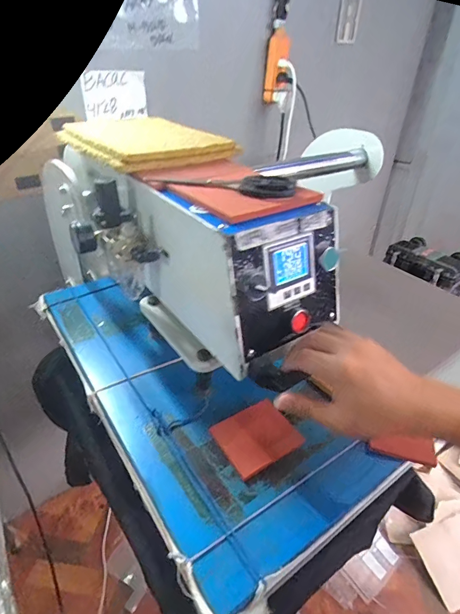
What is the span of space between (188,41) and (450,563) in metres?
1.80

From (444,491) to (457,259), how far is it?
860mm

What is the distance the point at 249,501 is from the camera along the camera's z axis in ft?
1.29

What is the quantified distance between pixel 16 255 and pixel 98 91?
1.409 feet

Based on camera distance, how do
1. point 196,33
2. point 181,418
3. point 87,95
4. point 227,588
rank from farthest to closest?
point 196,33 > point 87,95 > point 181,418 > point 227,588

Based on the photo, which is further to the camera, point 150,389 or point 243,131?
point 243,131

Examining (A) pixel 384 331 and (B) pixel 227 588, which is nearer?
(B) pixel 227 588

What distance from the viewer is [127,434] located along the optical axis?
1.515ft

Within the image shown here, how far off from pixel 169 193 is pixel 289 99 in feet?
2.77

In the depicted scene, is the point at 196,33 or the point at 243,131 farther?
the point at 243,131

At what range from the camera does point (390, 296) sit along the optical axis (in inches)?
42.54

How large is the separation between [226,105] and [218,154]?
73.8cm

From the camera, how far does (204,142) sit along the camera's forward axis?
0.55 metres

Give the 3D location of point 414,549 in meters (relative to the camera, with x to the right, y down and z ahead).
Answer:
(0.643, 0.844, 1.287)

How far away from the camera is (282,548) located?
367 millimetres

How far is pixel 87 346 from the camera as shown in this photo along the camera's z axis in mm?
593

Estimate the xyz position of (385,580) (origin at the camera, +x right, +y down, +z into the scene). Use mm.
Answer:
(517, 910, 1231)

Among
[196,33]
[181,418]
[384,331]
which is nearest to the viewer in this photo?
[181,418]

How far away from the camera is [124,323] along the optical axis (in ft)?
2.12

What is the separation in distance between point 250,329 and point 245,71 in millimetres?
949

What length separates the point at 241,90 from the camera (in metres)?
1.10

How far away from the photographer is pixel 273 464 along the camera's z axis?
0.43 meters

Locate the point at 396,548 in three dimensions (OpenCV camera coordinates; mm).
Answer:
(588, 852, 1304)
